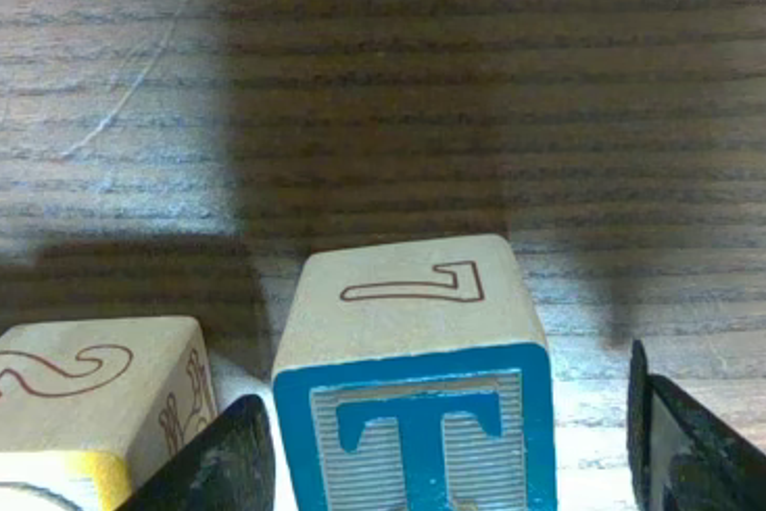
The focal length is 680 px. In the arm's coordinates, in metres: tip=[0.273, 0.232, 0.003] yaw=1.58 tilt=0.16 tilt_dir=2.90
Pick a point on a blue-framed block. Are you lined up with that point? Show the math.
Blue-framed block: pixel (418, 434)
Going straight down, the gripper lands at: (436, 452)
Error right in the picture ≈ -0.003 m
Error up in the picture ≈ 0.012 m
Picture right, in the arm's axes = (cos(yaw), sin(yaw)) = (cos(1.58), sin(1.58)) = (-0.009, 1.000)
Picture up, in the arm's axes = (-sin(yaw), cos(yaw)) = (-1.000, -0.009)
Move = error right × picture right + error up × picture up = -0.003 × (-0.009, 1.000) + 0.012 × (-1.000, -0.009) = (-0.012, -0.003) m
Goal = tip + move = (0.273, 0.232) + (-0.012, -0.003) = (0.261, 0.229) m
Length of the move = √((-0.012)² + (-0.003)²) = 0.012 m
Lined up (within 0.02 m)? 0.012 < 0.02, so yes
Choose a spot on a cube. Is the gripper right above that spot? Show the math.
Cube: pixel (414, 363)
Going straight down, the gripper lands at: (436, 452)
Error right in the picture ≈ -0.003 m
Error up in the picture ≈ 0.021 m
Picture right, in the arm's axes = (cos(yaw), sin(yaw)) = (cos(1.58), sin(1.58)) = (-0.009, 1.000)
Picture up, in the arm's axes = (-sin(yaw), cos(yaw)) = (-1.000, -0.009)
Move = error right × picture right + error up × picture up = -0.003 × (-0.009, 1.000) + 0.021 × (-1.000, -0.009) = (-0.021, -0.003) m
Goal = tip + move = (0.273, 0.232) + (-0.021, -0.003) = (0.252, 0.229) m
Length of the move = √((-0.021)² + (-0.003)²) = 0.021 m
Lined up (within 0.02 m)? 0.021 ≥ 0.02, so no
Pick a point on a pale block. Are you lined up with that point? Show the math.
Pale block: pixel (80, 403)
Going straight down, the gripper lands at: (436, 452)
Error right in the picture ≈ -0.045 m
Error up in the picture ≈ 0.012 m
Picture right, in the arm's axes = (cos(yaw), sin(yaw)) = (cos(1.58), sin(1.58)) = (-0.009, 1.000)
Picture up, in the arm's axes = (-sin(yaw), cos(yaw)) = (-1.000, -0.009)
Move = error right × picture right + error up × picture up = -0.045 × (-0.009, 1.000) + 0.012 × (-1.000, -0.009) = (-0.012, -0.045) m
Goal = tip + move = (0.273, 0.232) + (-0.012, -0.045) = (0.261, 0.187) m
Length of the move = √((-0.012)² + (-0.045)²) = 0.047 m
Lined up (within 0.02 m)? 0.047 ≥ 0.02, so no
